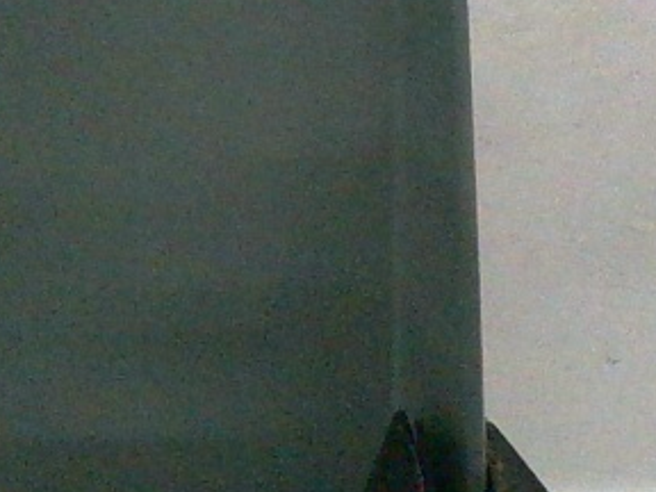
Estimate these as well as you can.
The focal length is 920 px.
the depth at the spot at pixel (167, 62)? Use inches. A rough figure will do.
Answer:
5 inches
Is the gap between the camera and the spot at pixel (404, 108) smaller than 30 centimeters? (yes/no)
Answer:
yes
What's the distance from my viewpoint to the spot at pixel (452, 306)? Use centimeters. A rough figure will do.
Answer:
11 centimeters
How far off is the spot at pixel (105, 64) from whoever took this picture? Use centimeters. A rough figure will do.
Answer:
14 centimeters
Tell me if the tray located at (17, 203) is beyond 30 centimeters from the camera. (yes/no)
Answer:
no
